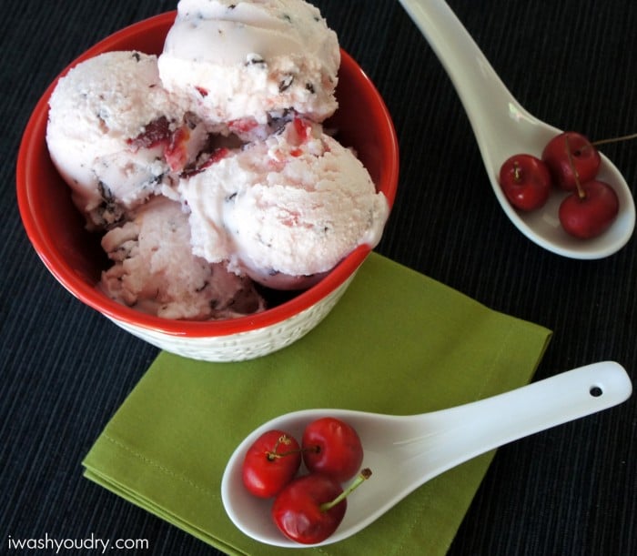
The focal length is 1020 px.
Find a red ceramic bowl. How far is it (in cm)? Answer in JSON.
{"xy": [90, 260], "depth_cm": 33.2}
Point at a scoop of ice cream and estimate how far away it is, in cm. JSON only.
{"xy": [284, 207], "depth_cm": 30.2}
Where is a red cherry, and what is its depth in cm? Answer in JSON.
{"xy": [312, 506], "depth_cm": 31.6}
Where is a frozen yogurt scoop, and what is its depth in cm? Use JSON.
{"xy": [117, 135], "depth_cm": 31.2}
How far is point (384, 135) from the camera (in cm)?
32.8
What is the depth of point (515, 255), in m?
0.39
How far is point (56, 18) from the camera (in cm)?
44.7
